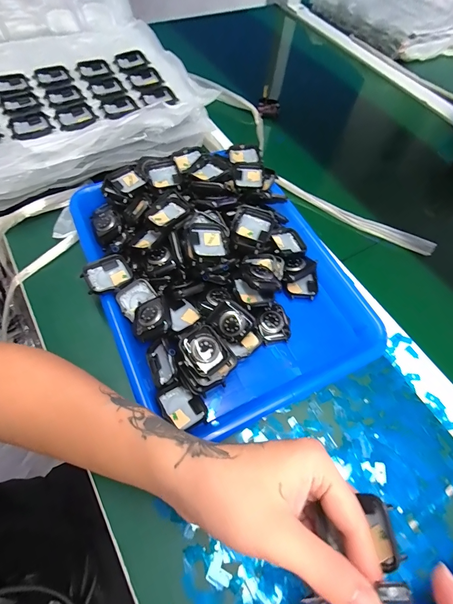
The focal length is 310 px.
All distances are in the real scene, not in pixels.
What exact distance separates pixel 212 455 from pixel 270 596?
0.466 ft

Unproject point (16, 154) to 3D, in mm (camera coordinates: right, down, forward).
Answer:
(-239, -167, 357)

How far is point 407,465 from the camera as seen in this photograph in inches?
11.08

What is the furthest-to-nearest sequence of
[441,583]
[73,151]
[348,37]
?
[348,37], [73,151], [441,583]

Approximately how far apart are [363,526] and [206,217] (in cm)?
28.8

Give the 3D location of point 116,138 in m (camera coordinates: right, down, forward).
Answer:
(-0.135, -0.201, 0.386)

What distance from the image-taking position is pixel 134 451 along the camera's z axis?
8.16 inches

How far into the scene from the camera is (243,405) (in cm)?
29.6

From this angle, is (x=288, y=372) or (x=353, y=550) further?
(x=288, y=372)

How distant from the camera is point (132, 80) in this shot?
0.441m

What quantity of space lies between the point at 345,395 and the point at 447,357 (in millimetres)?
434

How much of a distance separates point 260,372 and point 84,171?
13.11 inches

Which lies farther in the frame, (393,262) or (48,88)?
(393,262)

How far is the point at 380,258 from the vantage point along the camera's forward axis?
66.2 centimetres

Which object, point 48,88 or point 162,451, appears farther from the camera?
point 48,88

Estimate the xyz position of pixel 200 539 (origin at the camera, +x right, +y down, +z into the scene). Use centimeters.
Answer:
(-2.1, 19.2, 24.9)

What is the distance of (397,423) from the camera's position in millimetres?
299

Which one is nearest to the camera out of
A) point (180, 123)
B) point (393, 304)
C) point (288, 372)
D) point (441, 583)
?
point (441, 583)

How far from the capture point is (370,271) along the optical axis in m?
0.631

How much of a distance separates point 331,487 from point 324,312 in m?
0.197

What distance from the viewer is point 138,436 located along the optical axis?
0.205 meters

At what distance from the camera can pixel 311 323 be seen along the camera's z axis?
342mm

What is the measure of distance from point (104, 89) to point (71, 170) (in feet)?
0.469
